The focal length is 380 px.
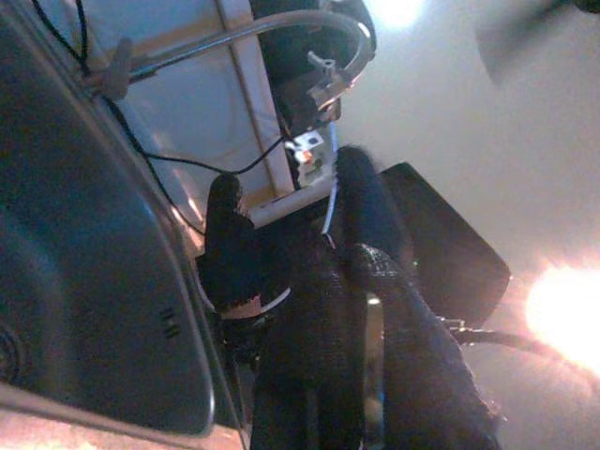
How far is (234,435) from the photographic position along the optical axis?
43.5 centimetres

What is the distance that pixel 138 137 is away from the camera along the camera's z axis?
1.869 ft

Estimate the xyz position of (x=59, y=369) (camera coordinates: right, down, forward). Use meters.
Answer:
(-0.293, 0.174, 0.452)

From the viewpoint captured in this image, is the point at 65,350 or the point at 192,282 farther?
the point at 192,282

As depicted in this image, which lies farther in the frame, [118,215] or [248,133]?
[248,133]

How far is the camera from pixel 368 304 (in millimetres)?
68

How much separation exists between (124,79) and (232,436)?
425 millimetres

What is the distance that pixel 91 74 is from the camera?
432mm

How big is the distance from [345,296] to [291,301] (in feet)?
0.034

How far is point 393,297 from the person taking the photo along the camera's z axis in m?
0.069

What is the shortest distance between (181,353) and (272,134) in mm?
377

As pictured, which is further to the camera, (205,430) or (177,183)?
(177,183)

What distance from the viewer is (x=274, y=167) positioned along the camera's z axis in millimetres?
720

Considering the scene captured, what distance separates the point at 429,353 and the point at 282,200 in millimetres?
622

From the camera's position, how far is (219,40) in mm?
453

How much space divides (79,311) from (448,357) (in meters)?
0.551

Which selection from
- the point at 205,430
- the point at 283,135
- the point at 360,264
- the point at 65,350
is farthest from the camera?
the point at 283,135

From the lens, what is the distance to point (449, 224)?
603 millimetres

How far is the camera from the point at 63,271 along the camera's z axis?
50.7cm

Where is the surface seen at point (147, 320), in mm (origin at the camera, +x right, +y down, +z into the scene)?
(-206, 126, 501)

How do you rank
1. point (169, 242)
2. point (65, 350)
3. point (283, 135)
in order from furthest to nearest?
point (283, 135), point (169, 242), point (65, 350)

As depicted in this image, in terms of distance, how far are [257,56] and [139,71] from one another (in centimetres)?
16.6

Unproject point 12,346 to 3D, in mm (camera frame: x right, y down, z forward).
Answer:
(-331, 138, 427)
